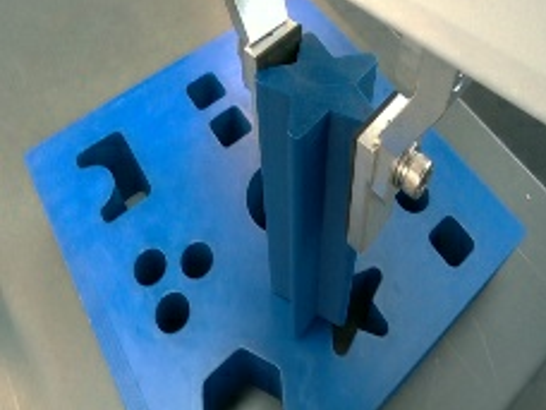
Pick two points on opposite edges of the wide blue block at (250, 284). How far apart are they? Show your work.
True size ≈ 23.4 cm
Endpoints: (83, 117), (375, 409)
Size in the image = sqrt((375 - 83)^2 + (409 - 117)^2) = 413 px
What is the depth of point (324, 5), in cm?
37.7
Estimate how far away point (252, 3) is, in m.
0.119
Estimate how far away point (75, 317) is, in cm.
25.1
